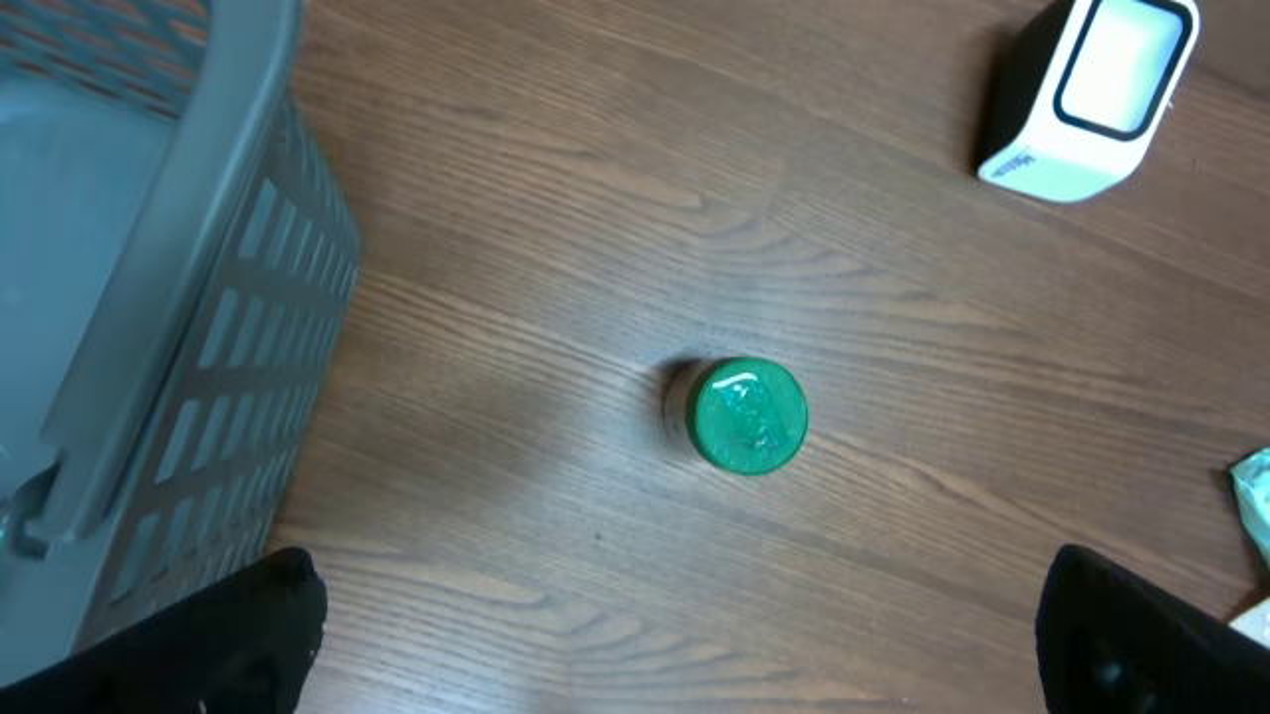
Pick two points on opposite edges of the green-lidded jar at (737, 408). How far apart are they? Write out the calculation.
Real size ≈ 6.3 cm
Edge pixels: (737, 357), (737, 473)
Size in the image = 473 - 357 = 116 px
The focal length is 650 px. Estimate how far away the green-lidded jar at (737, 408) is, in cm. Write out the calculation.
Depth = focal length × real size / size in the image = 650 × 6.3 / 116 = 35.3 cm
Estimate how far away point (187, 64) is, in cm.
27.1
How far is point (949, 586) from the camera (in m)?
0.461
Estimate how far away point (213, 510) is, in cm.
24.8
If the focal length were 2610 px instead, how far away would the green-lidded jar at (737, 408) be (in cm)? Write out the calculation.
Depth = focal length × real size / size in the image = 2610 × 6.3 / 116 = 141.8 cm
